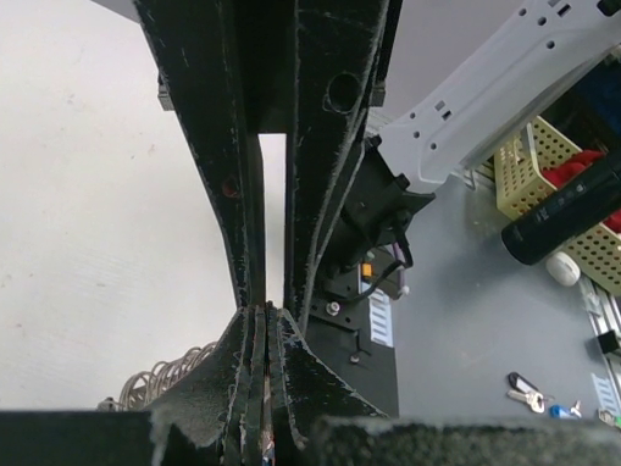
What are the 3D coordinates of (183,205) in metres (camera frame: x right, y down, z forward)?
(-0.127, -0.027, 0.523)

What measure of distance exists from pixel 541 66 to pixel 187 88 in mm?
355

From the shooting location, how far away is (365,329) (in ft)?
1.810

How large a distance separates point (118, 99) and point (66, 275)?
0.229 meters

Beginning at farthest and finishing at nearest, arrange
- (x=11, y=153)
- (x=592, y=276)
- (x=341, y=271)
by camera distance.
(x=592, y=276) → (x=341, y=271) → (x=11, y=153)

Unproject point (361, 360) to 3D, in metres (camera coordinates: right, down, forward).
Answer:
(0.050, 0.127, 0.526)

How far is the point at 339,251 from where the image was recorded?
1.845ft

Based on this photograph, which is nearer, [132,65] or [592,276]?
[132,65]

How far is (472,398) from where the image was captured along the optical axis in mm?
581

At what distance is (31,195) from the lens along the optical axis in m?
0.441

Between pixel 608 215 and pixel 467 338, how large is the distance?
0.264m

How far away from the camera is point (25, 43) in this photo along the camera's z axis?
53.7 cm

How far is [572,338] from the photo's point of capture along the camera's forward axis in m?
0.751

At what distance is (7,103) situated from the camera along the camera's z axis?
0.483 meters

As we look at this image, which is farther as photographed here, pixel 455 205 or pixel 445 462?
pixel 455 205

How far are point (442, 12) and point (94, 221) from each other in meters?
0.528

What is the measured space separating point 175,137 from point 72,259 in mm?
198

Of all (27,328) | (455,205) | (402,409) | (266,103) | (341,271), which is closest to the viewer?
(266,103)

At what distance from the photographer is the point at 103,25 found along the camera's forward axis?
61.7 centimetres

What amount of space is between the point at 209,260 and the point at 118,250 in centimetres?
8.6

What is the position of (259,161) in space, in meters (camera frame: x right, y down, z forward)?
(-0.014, -0.019, 0.145)

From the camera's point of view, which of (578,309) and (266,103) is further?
(578,309)

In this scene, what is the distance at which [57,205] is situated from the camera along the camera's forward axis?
45.0cm
